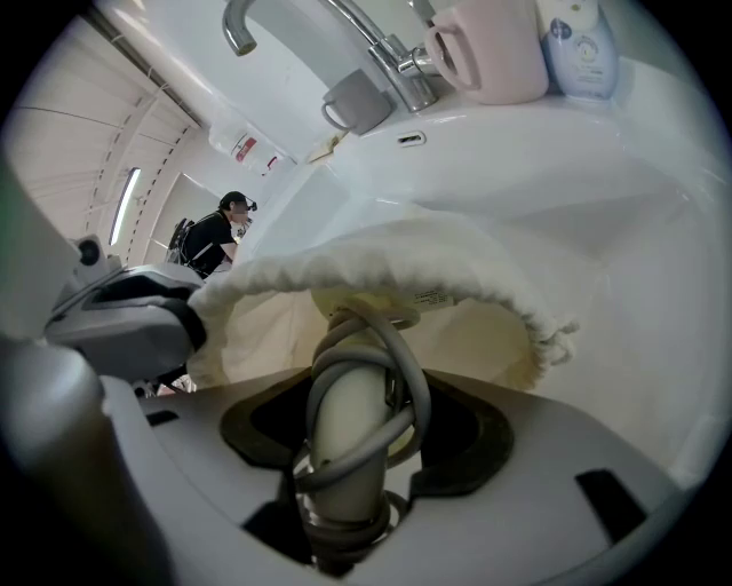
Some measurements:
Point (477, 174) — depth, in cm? approx. 15.7 centimetres
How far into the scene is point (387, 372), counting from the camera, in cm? approx. 7.5 centimetres
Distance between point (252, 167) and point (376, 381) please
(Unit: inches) approx. 59.5 inches
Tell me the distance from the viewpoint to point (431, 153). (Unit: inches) approx. 7.2 inches
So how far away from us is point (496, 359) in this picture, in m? approx. 0.126 metres
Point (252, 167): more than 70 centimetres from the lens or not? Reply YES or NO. YES
